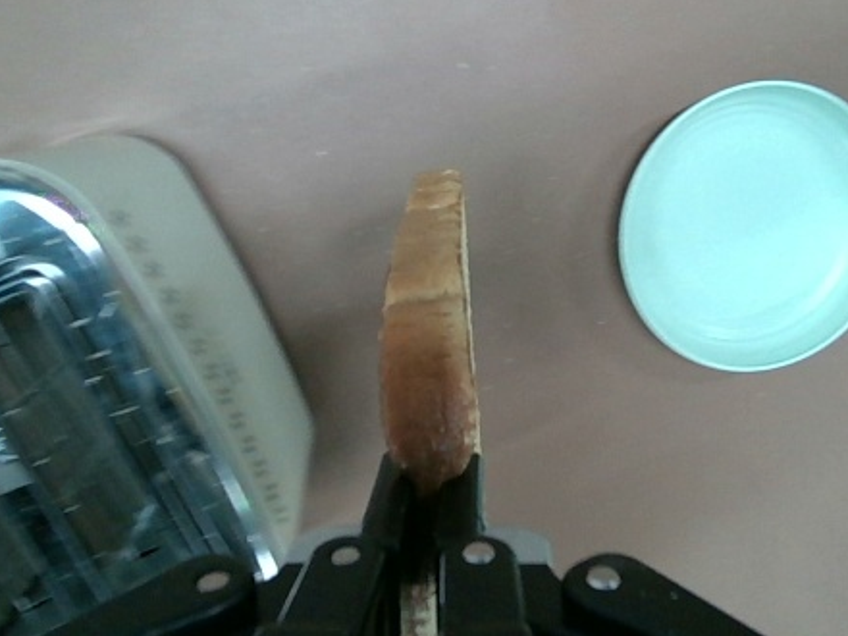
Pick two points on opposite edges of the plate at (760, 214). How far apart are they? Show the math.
Real size ≈ 19.9 cm
Edges: (759, 81), (759, 369)
Apparent size = 369 - 81 = 288 px
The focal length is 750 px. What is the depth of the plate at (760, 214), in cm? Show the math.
Depth = focal length × real size / apparent size = 750 × 19.9 / 288 = 51.8 cm
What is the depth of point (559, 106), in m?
0.490
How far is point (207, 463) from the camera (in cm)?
31.2
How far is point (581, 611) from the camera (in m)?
0.104
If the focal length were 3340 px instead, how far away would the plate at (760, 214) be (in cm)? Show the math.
Depth = focal length × real size / apparent size = 3340 × 19.9 / 288 = 230.8 cm
